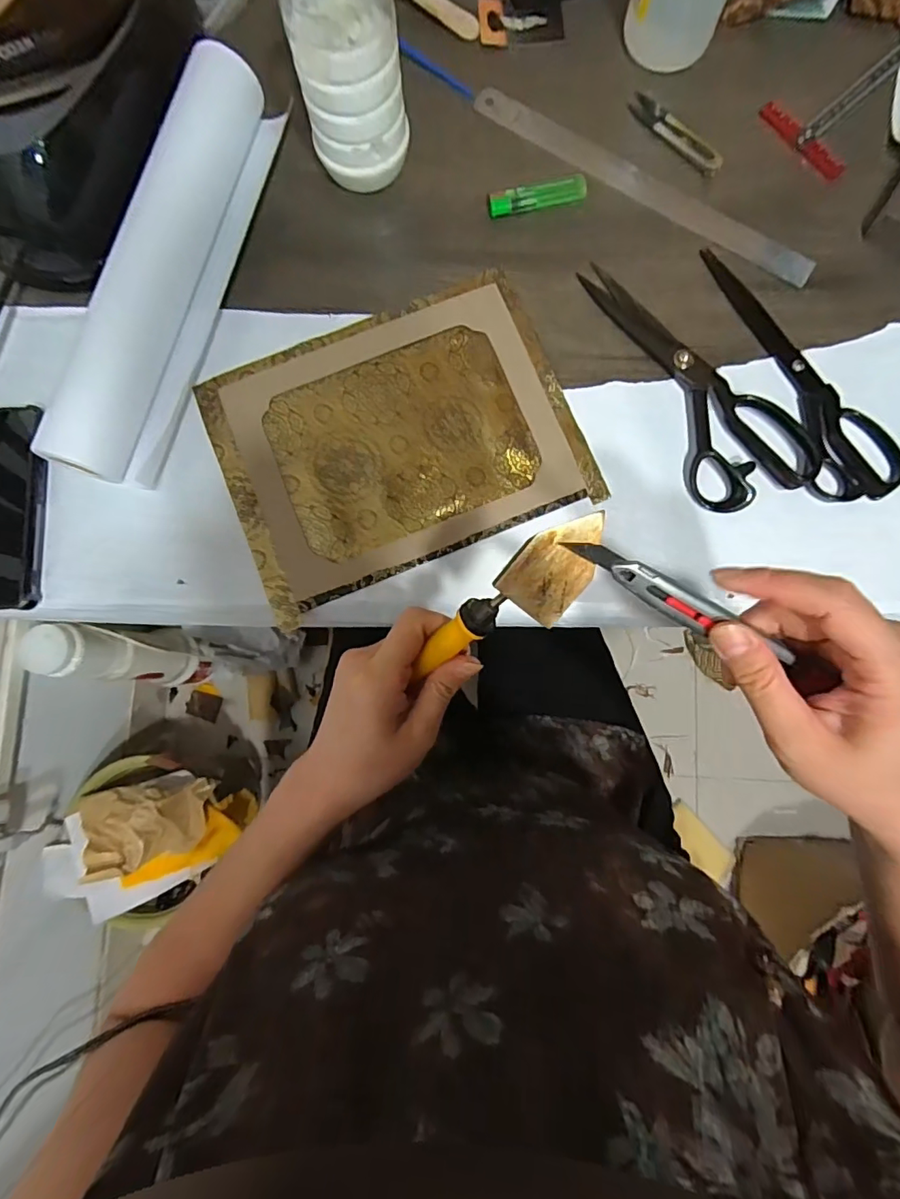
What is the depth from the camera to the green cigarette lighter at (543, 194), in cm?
44.9
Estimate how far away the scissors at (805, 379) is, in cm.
42.8
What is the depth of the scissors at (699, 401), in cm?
42.5
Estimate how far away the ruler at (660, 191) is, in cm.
45.3
